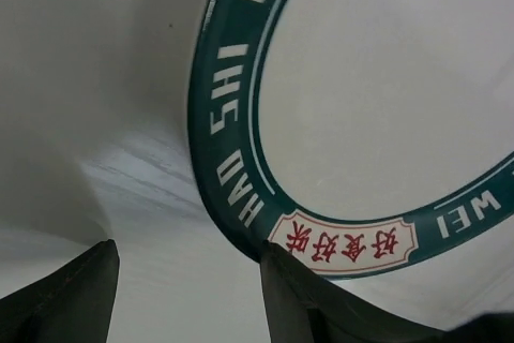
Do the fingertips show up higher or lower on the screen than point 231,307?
Higher
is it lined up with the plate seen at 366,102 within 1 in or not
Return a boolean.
False
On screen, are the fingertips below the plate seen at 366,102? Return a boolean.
True
